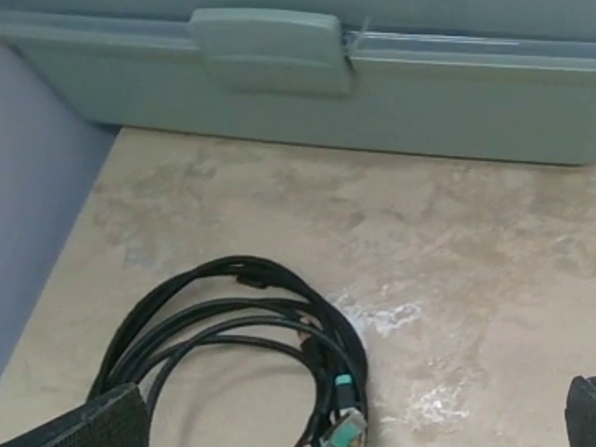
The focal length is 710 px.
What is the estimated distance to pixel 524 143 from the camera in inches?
17.64

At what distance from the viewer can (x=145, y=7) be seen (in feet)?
1.496

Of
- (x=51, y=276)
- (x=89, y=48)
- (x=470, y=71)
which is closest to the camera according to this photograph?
(x=470, y=71)

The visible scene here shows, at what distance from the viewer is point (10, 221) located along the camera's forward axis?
0.524 meters

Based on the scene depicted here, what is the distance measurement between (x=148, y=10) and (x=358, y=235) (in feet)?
0.624

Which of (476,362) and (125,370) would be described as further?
(125,370)

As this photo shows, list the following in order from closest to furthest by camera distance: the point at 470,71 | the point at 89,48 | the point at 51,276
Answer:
the point at 470,71
the point at 89,48
the point at 51,276

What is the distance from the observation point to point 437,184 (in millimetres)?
483

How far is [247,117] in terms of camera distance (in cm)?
51.0

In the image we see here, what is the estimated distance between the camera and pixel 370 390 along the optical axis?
0.411 meters

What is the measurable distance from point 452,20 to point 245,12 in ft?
0.379

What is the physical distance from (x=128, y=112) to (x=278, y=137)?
0.115m

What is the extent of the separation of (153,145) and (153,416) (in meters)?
0.219

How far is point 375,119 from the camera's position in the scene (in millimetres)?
468

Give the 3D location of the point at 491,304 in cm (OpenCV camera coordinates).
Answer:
(12.0, 5.0, 42.2)

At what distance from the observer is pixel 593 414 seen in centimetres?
12.3

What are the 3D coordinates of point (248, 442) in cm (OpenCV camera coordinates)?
(-2.8, 12.8, 41.1)

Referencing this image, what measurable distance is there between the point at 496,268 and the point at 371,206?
0.098 metres

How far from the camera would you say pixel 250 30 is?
41.2 cm

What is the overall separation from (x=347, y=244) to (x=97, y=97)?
217 mm

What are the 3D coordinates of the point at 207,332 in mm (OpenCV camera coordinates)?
(-52, 66, 433)

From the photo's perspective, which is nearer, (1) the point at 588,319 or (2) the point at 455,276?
(1) the point at 588,319

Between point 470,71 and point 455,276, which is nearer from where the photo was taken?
point 470,71
